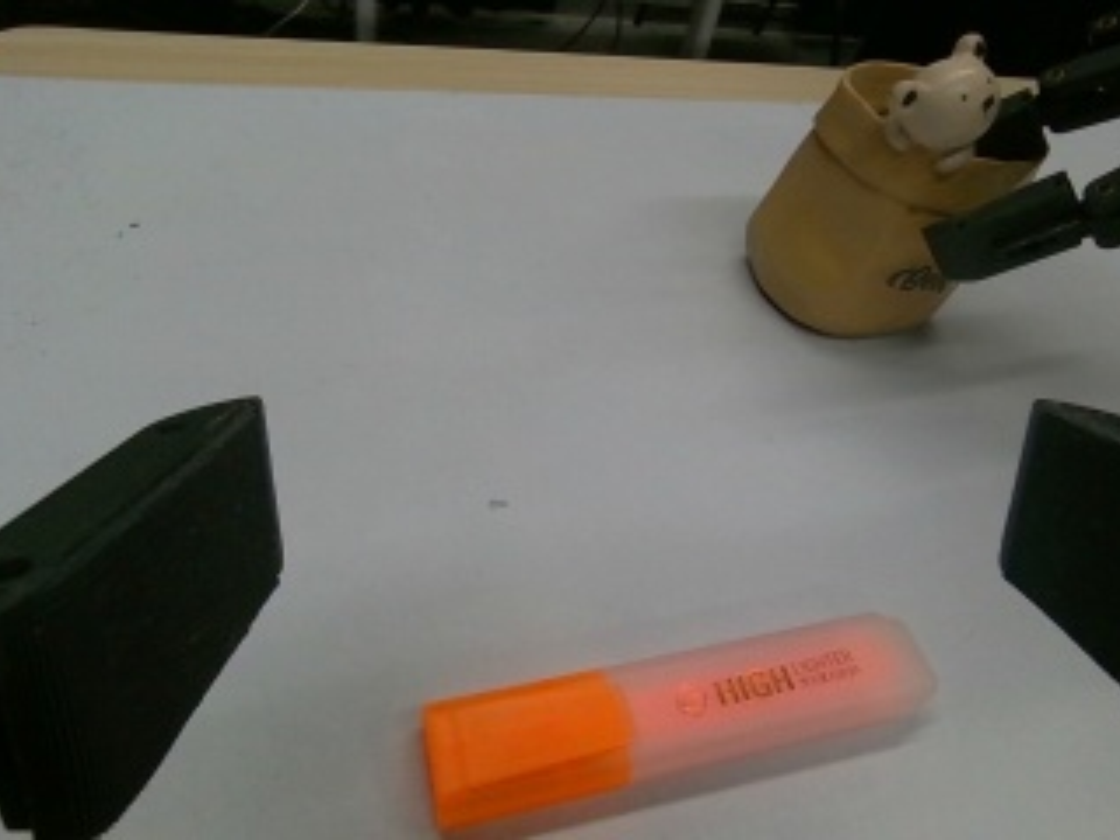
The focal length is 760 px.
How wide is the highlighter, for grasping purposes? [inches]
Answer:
around 1 in
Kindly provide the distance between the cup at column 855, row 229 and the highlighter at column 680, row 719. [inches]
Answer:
around 7 in
